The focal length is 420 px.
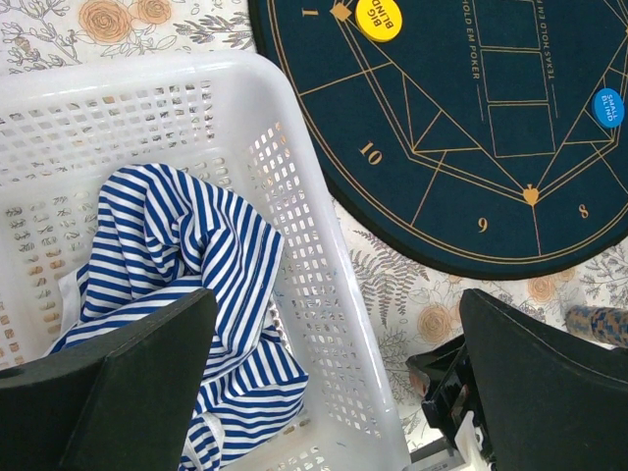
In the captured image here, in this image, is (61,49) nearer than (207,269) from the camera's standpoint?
No

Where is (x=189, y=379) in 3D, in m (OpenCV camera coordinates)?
(-0.036, 0.042, 0.125)

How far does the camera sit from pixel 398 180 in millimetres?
425

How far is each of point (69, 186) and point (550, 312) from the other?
501 mm

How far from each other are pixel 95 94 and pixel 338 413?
11.73 inches

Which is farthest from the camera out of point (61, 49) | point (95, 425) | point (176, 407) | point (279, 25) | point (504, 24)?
point (504, 24)

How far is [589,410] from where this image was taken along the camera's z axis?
6.9 centimetres

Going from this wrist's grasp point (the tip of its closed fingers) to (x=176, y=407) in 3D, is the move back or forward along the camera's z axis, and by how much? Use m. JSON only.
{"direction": "back", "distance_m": 0.034}

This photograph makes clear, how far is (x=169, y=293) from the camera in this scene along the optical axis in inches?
12.45

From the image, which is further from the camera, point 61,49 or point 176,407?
point 61,49

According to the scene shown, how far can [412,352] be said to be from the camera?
42.1 cm

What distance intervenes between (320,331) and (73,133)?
0.747ft

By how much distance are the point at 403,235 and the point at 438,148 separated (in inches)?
4.04

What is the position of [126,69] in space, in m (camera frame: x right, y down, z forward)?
(-0.116, -0.103, 0.270)

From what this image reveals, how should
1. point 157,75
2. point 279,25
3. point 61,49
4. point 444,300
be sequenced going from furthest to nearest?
point 444,300 > point 279,25 > point 61,49 > point 157,75

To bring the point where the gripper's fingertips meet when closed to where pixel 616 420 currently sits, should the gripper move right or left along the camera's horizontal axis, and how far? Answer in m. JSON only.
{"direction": "right", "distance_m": 0.038}

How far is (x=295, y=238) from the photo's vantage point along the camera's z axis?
1.103ft

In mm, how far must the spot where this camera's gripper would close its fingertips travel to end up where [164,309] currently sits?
58

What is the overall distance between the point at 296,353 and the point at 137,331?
298 mm

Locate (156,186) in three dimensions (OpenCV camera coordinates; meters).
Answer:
(-0.120, -0.037, 0.333)

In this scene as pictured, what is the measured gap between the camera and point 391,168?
42.4 cm

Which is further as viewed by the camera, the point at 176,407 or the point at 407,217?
the point at 407,217

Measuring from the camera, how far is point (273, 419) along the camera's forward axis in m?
0.350

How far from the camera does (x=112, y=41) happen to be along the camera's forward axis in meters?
0.371

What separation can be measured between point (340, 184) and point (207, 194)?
13.6cm

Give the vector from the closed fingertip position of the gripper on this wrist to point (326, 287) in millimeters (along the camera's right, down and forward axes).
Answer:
(0, 19, 166)

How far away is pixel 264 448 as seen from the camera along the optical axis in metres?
0.372
